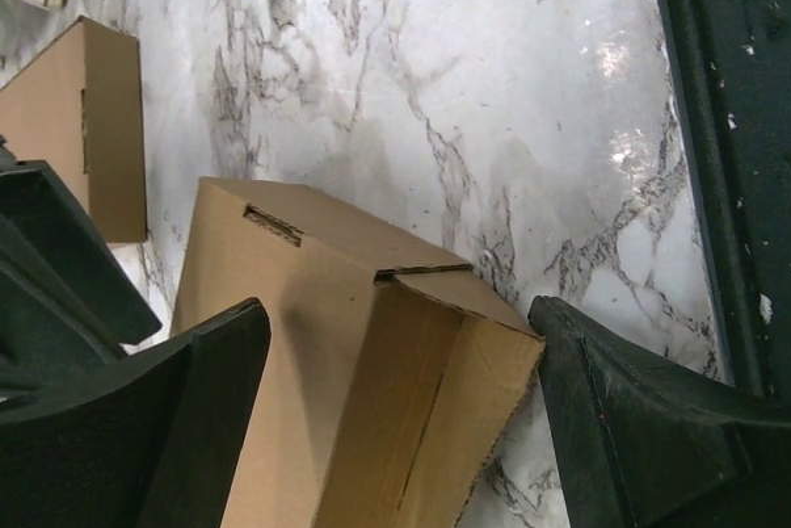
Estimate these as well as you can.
[request] Looking down the gripper's axis, how far ahead of the tips is the cardboard box located at column 71, row 109? Use millimeters. A rough figure will do. Tell me briefly.
[reply] 176 mm along the approach axis.
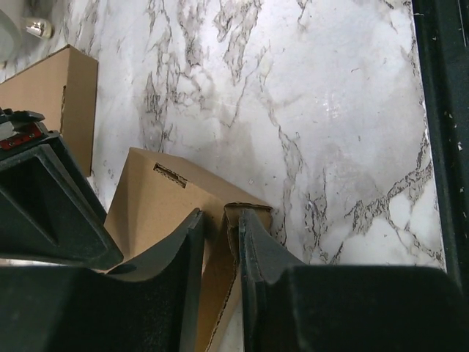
[request] Looking down the gripper's axis, how far ahead of the tips is the cardboard box located at column 162, row 186? Use millimeters. A rough figure will do. Tell me briefly.
[reply] 22 mm along the approach axis.
